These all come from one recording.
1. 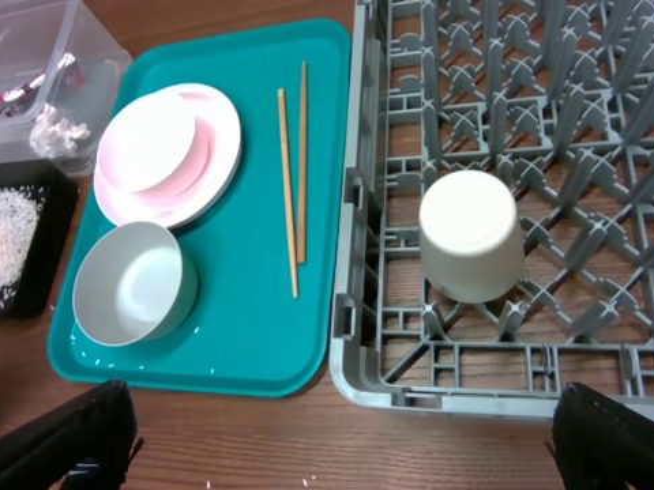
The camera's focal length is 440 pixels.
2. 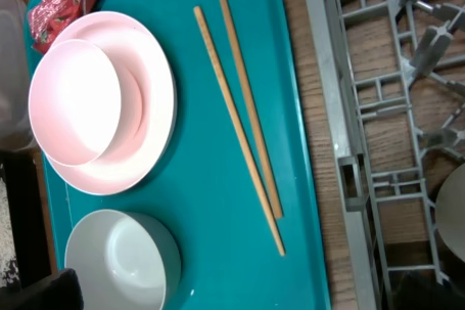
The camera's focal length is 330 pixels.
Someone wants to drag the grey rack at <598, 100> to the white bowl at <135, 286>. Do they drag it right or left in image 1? Left.
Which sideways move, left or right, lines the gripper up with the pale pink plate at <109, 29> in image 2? Left.
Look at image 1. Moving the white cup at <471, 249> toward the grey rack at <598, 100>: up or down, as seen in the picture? Up.
